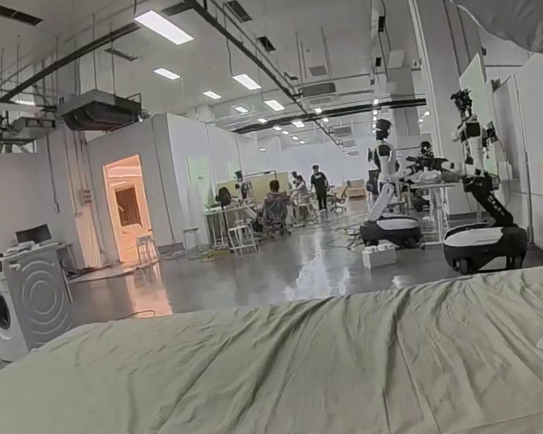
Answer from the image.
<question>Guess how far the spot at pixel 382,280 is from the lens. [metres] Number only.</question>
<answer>3.03</answer>
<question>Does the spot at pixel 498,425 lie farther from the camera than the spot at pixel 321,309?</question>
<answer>No.</answer>
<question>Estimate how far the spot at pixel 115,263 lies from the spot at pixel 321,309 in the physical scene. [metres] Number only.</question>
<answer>7.48</answer>
